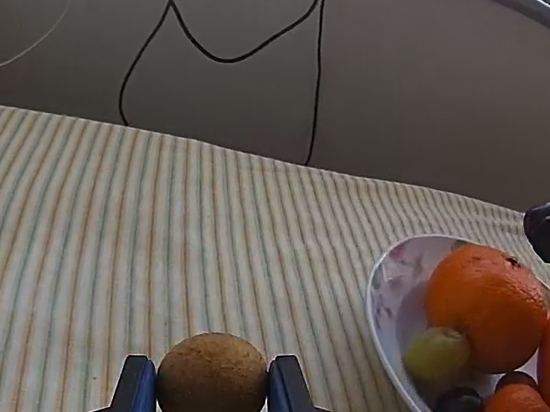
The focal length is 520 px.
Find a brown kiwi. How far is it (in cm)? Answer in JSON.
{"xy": [212, 383], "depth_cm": 10.6}
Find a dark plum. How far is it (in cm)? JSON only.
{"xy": [461, 409], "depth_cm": 21.5}
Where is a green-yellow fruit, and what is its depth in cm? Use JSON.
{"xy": [438, 352], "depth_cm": 22.0}
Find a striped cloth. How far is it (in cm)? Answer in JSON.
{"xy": [72, 235], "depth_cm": 27.5}
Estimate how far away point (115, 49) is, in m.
0.513
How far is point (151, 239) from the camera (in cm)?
28.5
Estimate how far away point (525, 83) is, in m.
0.541
